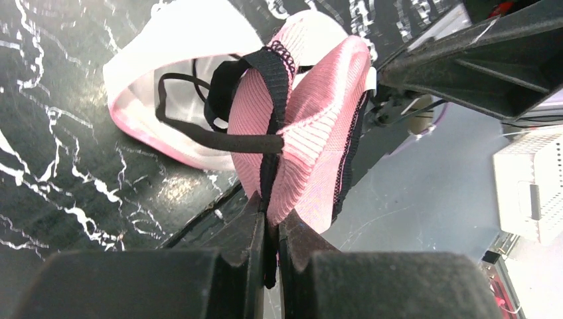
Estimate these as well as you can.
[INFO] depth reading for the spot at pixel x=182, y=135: 11.1 inches
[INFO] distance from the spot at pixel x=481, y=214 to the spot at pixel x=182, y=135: 26.6 inches
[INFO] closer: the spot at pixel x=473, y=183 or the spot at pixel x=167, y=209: the spot at pixel x=167, y=209
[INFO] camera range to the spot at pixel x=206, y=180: 13.6 inches
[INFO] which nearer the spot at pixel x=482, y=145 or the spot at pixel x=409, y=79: the spot at pixel x=409, y=79
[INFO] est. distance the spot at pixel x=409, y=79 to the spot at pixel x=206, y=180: 10.0 inches
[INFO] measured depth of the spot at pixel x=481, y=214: 25.2 inches
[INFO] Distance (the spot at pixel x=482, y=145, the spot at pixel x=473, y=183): 3.5 inches
